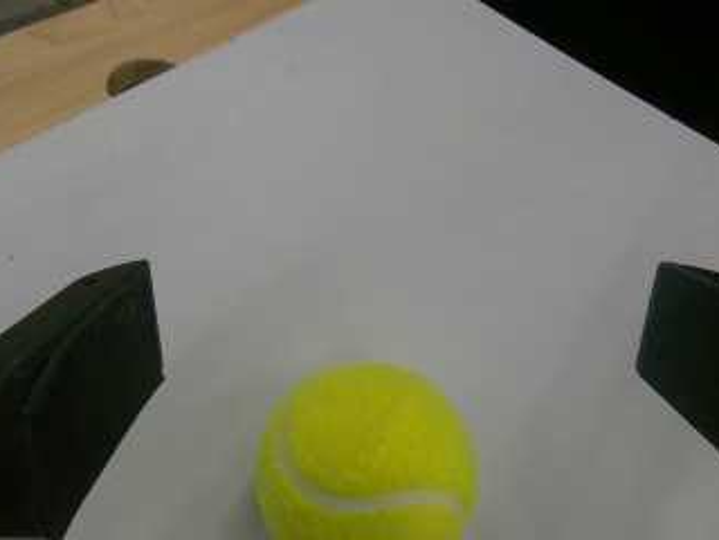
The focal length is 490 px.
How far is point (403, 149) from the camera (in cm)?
27.9
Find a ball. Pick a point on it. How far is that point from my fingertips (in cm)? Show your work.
Where the fingertips would meet: at (389, 278), depth: about 11.2 cm
Ball: at (367, 455), depth: about 12.3 cm
Forward = object depth - fingertip depth = 12.3 - 11.2 = 1.1 cm
Right of the fingertips: about -0.5 cm
Down from the fingertips: about 4.5 cm
Distance = sqrt(forward^2 + right^2 + down^2) = sqrt(1.1^2 + (-0.5)^2 + 4.5^2) = 4.7 cm
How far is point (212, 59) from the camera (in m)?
0.287
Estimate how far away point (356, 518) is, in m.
0.119
